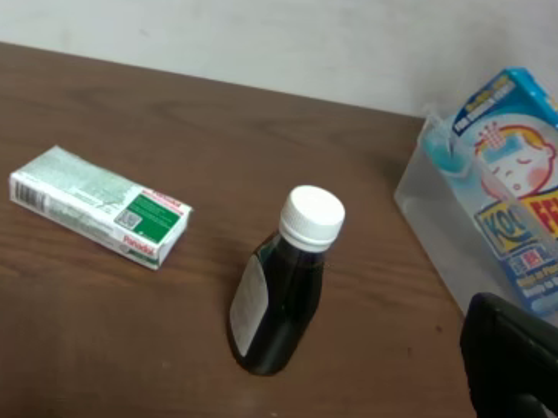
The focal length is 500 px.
Q: remaining gripper advance to the white cap at (x=311, y=216)?
A: About 13.3 cm, forward only.
Q: Distance from the jaw tips to the bottle at (x=278, y=293) along the approach axis?
A: Still 13.0 cm.
Q: What lateral correction lines the TCP up with the white cap at (x=311, y=216)?
A: Something like 4.8 cm right.
Q: The white-and-green box at (x=128, y=216): how far in front of the fingers, along the direction the hand points?
A: Estimated 20.9 cm.
Q: Where's the white-and-green box at (x=128, y=216) relative to the claw, left or right?
A: Easy: left.
